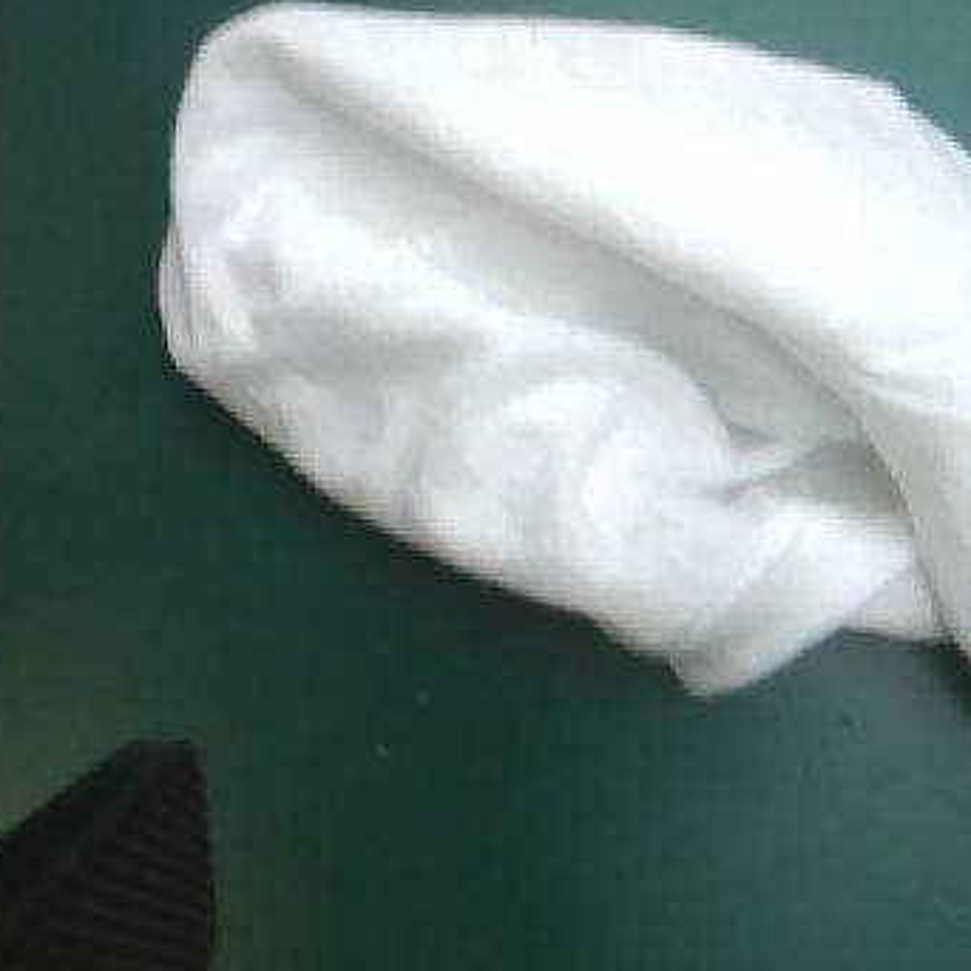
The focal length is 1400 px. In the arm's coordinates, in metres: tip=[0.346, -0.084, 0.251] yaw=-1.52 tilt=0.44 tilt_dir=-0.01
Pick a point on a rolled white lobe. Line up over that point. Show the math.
Rolled white lobe: at (583, 398)
Spot straight below the gripper: (614, 685)
Gap right in the picture ≈ -0.005 m
Gap up in the picture ≈ 0.059 m
Picture right, in the arm's axes = (cos(yaw), sin(yaw)) = (cos(-1.52), sin(-1.52)) = (0.051, -0.999)
Picture up, in the arm's axes = (-sin(yaw), cos(yaw)) = (0.999, 0.051)
Move = gap right * picture right + gap up * picture up = -0.005 * (0.051, -0.999) + 0.059 * (0.999, 0.051) = (0.059, 0.008) m
Target = tip + move = (0.346, -0.084) + (0.059, 0.008) = (0.405, -0.076) m
Length of the move = sqrt(0.059^2 + 0.008^2) = 0.060 m
Already lined up (within 0.02 m)? 0.060 >= 0.02, so no
